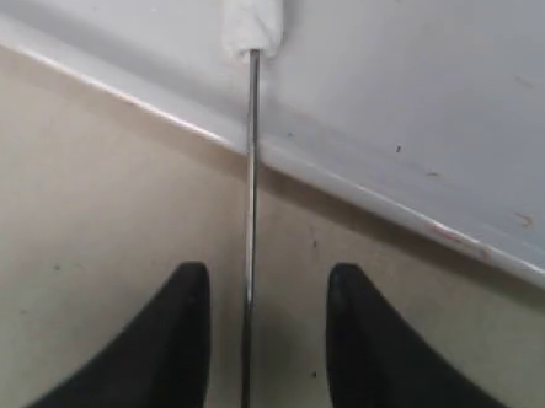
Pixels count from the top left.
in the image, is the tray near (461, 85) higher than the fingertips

Yes

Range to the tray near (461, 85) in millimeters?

Approx. 171 millimeters

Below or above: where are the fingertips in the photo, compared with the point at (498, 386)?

Above

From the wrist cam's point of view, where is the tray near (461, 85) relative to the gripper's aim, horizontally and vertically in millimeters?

Right by 54 millimeters, then up by 27 millimeters

